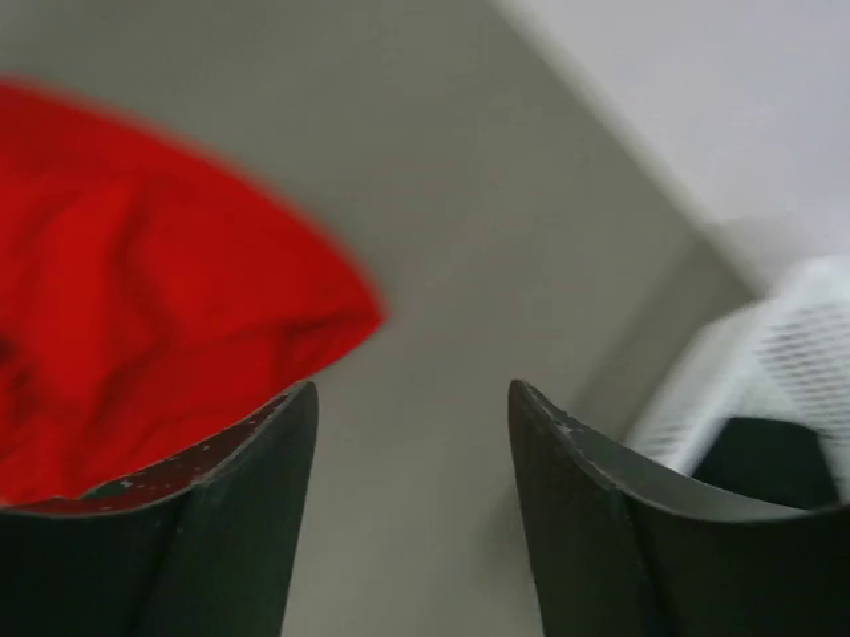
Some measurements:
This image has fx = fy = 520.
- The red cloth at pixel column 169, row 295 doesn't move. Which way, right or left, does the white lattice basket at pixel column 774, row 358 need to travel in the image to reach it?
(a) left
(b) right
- a
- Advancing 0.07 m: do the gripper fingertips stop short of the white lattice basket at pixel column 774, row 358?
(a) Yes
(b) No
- a
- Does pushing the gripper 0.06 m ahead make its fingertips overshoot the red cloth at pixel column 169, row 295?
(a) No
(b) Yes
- a
